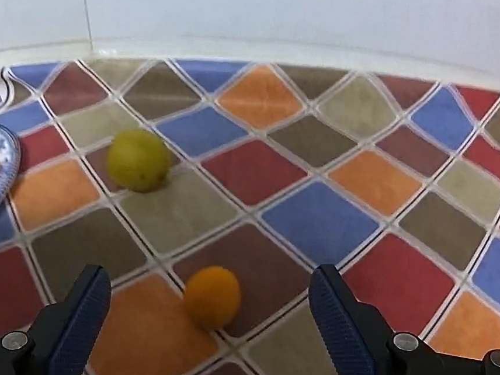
(1) Compared with panning right, does panning the camera left carry less or more chance of the green fruit located at (138, 155) blocking the middle of the view?
Solution: more
(2) Poking the patterned cloth located at (410, 184) so it moves toward the image's vertical centre line: left or right side?
Solution: right
